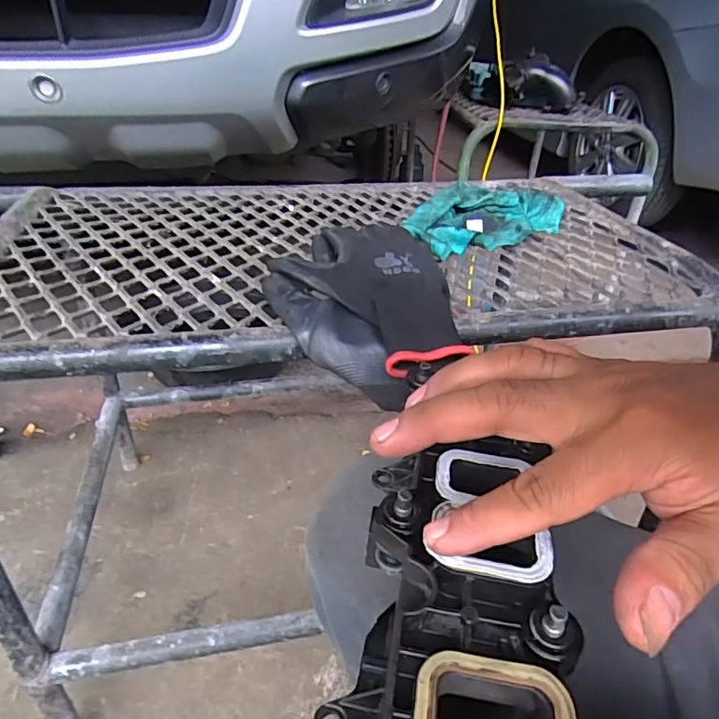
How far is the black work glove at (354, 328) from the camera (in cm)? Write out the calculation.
Endpoints: (318, 233), (424, 382)
Real size ≈ 14.7 cm
Apparent size = √((424 − 318)² + (382 − 233)²) = 183 px
Focal length ≈ 540 px
Distance = focal length × real size ÷ apparent size = 540 × 14.7 ÷ 183 = 43.4 cm
